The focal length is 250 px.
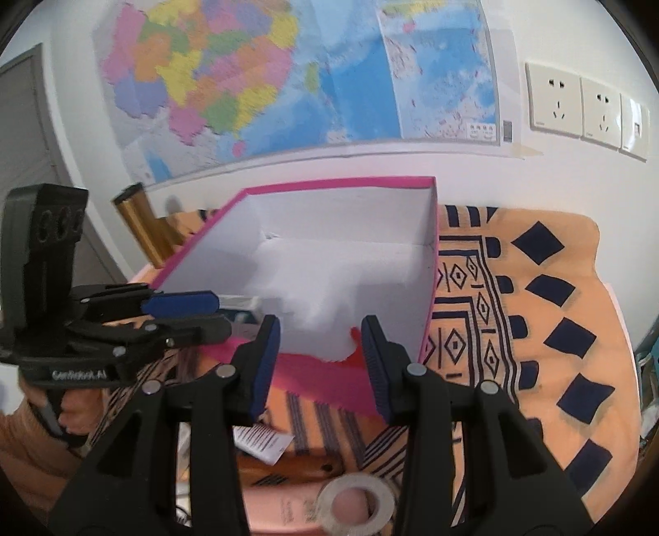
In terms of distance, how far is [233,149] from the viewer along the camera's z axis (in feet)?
1.33

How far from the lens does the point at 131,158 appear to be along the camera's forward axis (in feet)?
1.82

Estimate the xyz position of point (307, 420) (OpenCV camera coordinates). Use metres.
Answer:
(-0.011, 0.150, 0.202)

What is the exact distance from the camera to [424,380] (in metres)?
0.07

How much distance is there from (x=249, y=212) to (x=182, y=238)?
11.20 inches

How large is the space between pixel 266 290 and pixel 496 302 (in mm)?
303

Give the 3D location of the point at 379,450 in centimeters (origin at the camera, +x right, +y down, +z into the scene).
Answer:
(5.0, 15.9, 16.3)

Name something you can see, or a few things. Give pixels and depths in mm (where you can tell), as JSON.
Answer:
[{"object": "orange patterned cloth", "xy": [548, 288]}, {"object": "printed label", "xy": [260, 445], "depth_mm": 173}]

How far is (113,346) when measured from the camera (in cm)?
8.8

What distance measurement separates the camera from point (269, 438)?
0.18 meters

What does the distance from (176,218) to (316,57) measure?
19.74 inches

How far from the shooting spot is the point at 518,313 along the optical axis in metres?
0.22

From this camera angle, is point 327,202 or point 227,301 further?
point 327,202

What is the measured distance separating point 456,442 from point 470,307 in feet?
0.50

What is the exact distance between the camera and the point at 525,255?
0.873 ft

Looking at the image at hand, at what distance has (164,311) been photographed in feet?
0.53

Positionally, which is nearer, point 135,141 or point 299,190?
point 299,190

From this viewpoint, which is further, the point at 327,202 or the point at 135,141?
the point at 135,141
